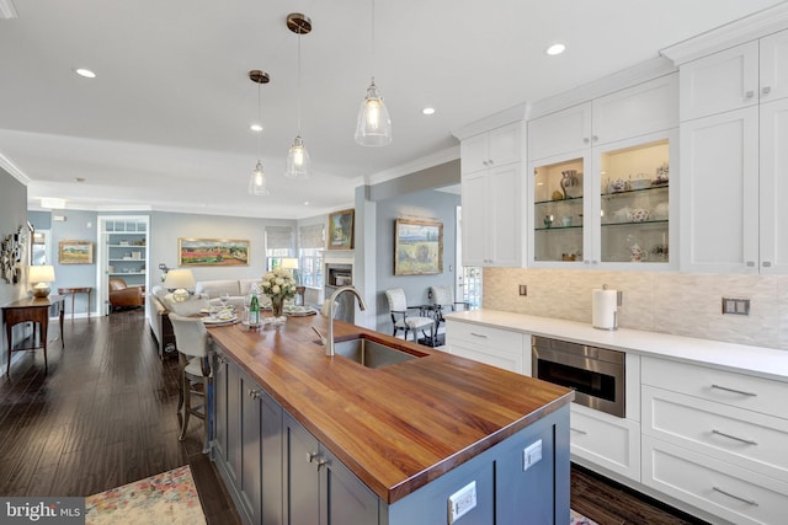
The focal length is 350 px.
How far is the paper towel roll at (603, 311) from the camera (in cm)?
247.1
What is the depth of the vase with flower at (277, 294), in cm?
277.3
